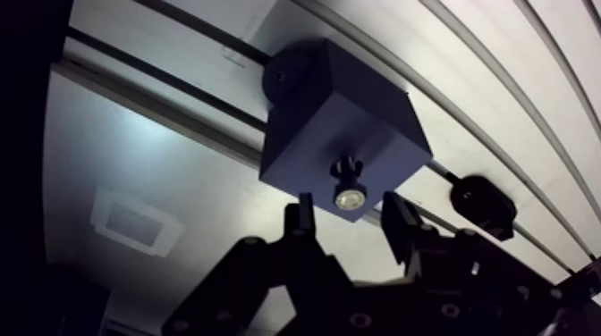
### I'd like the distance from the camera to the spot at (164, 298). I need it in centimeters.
47.3 cm

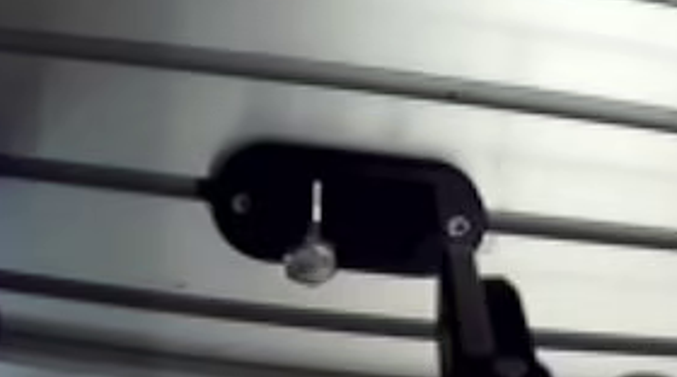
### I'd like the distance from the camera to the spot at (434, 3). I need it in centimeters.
33.4 cm

